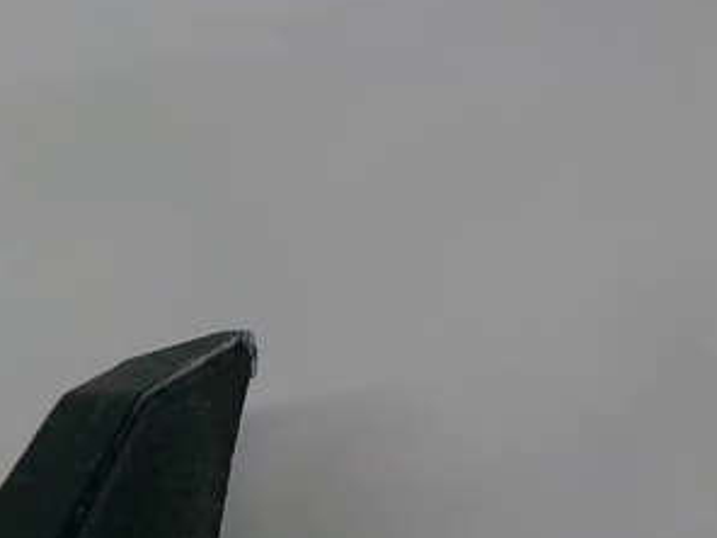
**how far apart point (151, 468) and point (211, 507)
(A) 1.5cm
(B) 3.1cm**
A

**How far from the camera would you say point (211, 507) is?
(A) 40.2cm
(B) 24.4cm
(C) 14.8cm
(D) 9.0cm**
D

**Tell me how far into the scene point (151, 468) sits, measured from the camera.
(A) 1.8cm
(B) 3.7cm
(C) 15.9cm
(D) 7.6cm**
D

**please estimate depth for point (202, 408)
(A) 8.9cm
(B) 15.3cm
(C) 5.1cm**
A

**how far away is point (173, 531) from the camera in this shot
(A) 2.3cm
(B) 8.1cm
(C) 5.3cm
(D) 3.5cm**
B

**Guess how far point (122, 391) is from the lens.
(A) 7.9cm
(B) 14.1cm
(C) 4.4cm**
A

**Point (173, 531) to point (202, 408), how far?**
1.2cm

